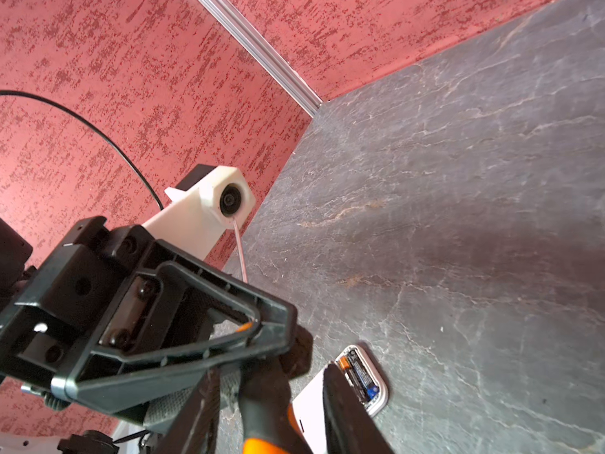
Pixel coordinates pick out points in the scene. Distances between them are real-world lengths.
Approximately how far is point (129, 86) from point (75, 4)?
16.0cm

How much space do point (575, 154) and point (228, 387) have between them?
0.288 m

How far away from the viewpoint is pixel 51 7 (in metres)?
0.468

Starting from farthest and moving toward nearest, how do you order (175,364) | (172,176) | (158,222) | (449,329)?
1. (172,176)
2. (449,329)
3. (158,222)
4. (175,364)

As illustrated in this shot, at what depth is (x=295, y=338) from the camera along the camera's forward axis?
0.316 ft

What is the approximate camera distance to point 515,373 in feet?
0.629

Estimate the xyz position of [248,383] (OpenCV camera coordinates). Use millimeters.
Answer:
(-19, 49, 90)

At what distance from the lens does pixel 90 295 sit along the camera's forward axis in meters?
0.106

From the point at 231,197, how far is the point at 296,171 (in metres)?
0.440

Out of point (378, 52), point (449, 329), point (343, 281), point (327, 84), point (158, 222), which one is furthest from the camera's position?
point (327, 84)

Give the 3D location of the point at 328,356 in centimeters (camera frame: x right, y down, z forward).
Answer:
(2.5, 12.7, 29.7)

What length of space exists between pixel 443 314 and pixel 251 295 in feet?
0.624

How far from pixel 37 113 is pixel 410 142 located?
2.218 feet

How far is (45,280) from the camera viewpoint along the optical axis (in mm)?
96

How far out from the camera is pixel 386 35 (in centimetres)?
49.5

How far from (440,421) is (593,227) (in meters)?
0.155

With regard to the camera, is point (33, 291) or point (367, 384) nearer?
point (33, 291)

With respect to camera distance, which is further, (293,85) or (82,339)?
(293,85)

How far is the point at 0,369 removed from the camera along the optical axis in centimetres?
8.3

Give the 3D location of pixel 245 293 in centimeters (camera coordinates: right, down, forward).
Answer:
(-2.4, 2.6, 11.1)

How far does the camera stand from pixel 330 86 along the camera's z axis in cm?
68.6

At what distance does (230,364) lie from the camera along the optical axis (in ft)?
0.306

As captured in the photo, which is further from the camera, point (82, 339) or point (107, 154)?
point (107, 154)
